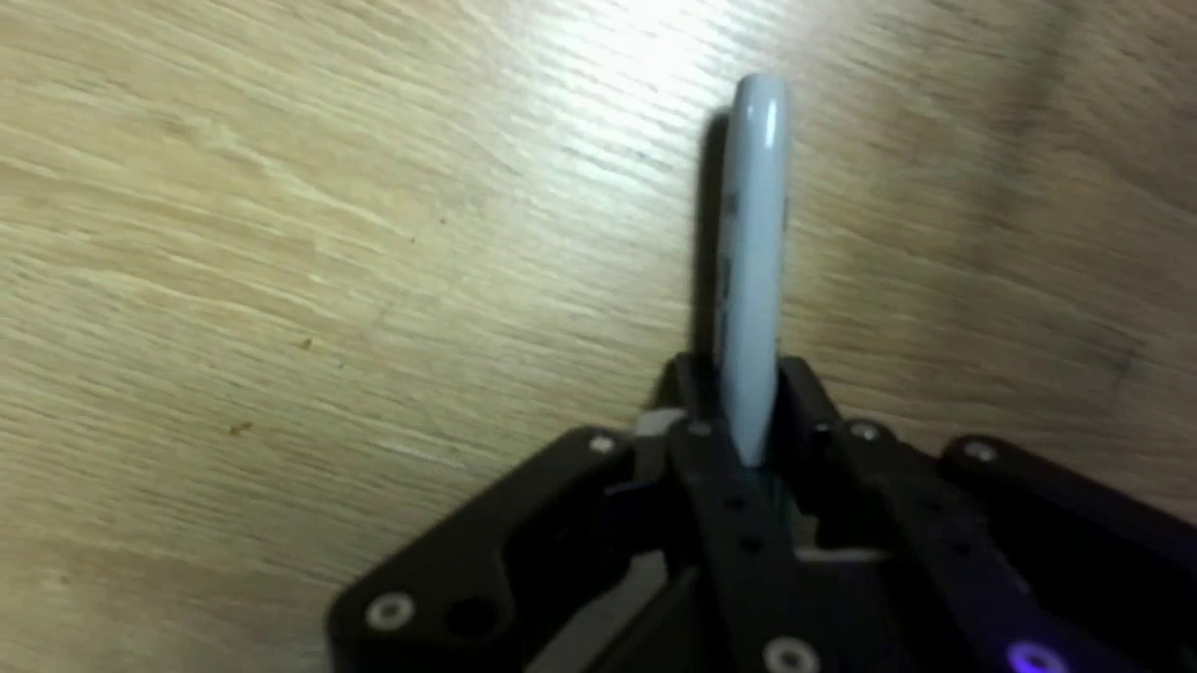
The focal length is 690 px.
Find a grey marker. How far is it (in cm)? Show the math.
Pixel: (757, 215)
Opposite edges: (717, 268), (780, 271)
Span in pixels = sqrt((780 - 717)^2 + (271 - 268)^2) = 63 px
Real span ≈ 1.4 cm
Depth = focal length * real span / span in pixels = 690 * 1.4 / 63 = 15.3 cm
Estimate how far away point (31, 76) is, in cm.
15.5
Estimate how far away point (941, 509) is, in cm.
9.7
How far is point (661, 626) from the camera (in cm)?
8.4
